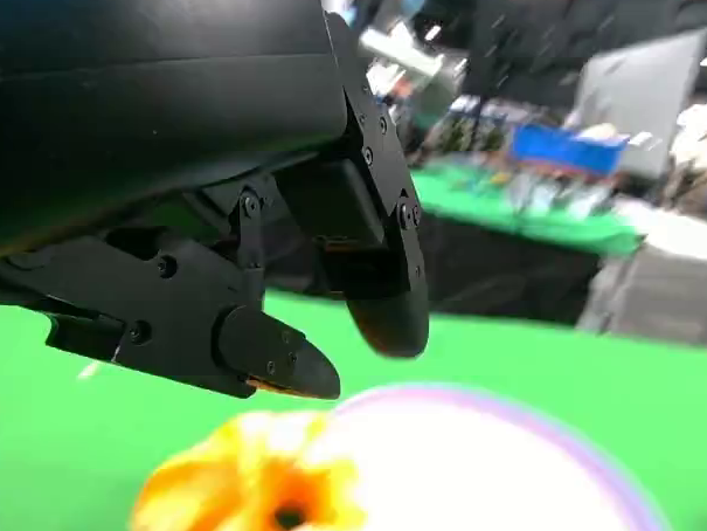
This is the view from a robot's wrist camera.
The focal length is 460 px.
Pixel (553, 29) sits 209 centimeters from the camera.
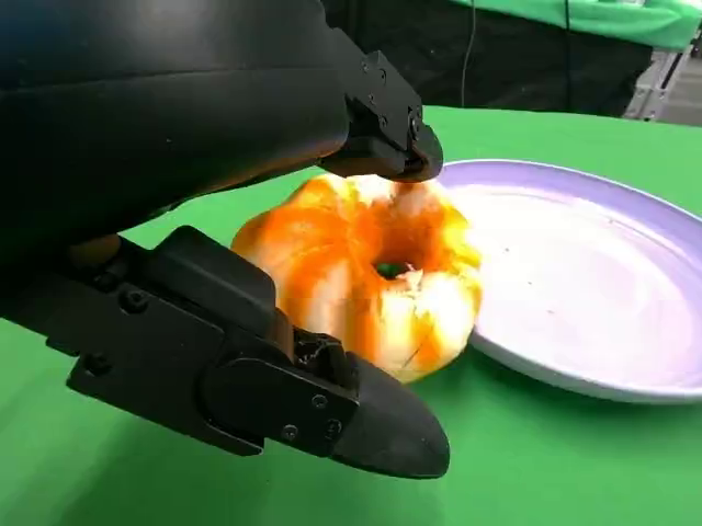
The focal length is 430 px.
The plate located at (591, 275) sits 24 centimeters from the camera.
